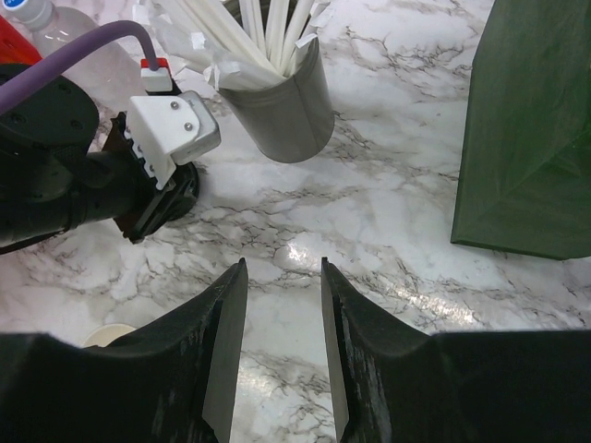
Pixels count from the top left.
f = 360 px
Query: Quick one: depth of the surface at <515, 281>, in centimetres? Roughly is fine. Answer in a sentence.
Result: Looking through the camera, the surface at <515, 281> is about 37 centimetres away.
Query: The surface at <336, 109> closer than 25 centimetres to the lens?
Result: Nope
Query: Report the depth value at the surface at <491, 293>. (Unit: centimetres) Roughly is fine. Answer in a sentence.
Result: Relative to the camera, the surface at <491, 293> sits at a depth of 37 centimetres.
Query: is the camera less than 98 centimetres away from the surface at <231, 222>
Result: Yep
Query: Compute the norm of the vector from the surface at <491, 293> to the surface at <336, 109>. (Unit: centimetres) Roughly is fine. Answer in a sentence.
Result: The distance of the surface at <491, 293> from the surface at <336, 109> is about 28 centimetres.
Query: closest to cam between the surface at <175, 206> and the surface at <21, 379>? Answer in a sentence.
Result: Looking at the surface at <175, 206> and the surface at <21, 379>, what sits nearer the lens is the surface at <21, 379>.
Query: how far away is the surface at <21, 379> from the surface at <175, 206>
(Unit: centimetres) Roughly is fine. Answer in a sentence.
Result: distance from the surface at <175, 206> to the surface at <21, 379> is roughly 37 centimetres
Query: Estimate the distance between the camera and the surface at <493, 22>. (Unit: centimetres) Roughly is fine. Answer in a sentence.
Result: The surface at <493, 22> lies at roughly 32 centimetres from the camera.
